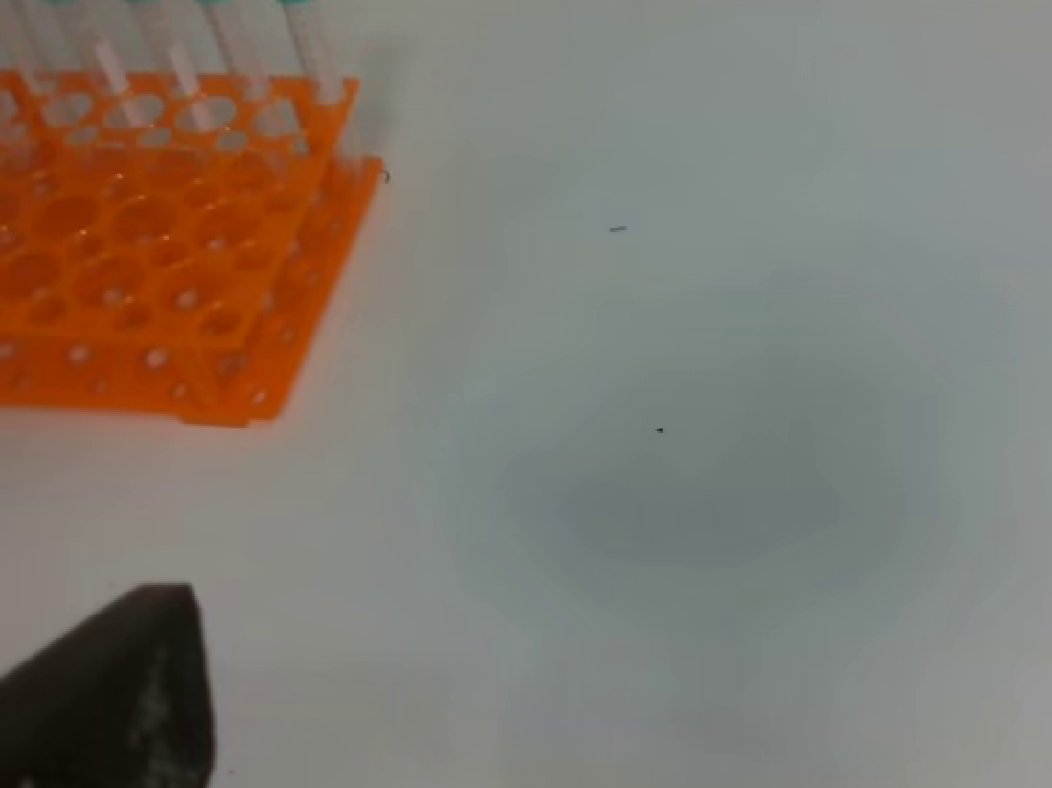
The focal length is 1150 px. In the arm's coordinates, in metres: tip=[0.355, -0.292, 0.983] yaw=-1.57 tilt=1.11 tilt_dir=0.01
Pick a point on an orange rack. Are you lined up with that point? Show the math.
Orange rack: pixel (173, 255)
Where the gripper would land if lowered vertically: below the image
Error right in the image ≈ -0.190 m
Error up in the image ≈ 0.297 m
Image right, in the arm's axes = (cos(yaw), sin(yaw)) = (cos(-1.57), sin(-1.57)) = (0.001, -1.000)
Image up, in the arm's axes = (-sin(yaw), cos(yaw)) = (1.000, 0.001)
Move = error right · image right + error up · image up = -0.190 · (0.001, -1.000) + 0.297 · (1.000, 0.001) = (0.297, 0.190) m
New position = tip + move = (0.355, -0.292) + (0.297, 0.190) = (0.652, -0.102) m
Distance to move = √(0.297² + 0.190²) = 0.353 m
Lined up (within 0.02 m)? 0.353 ≥ 0.02, so no
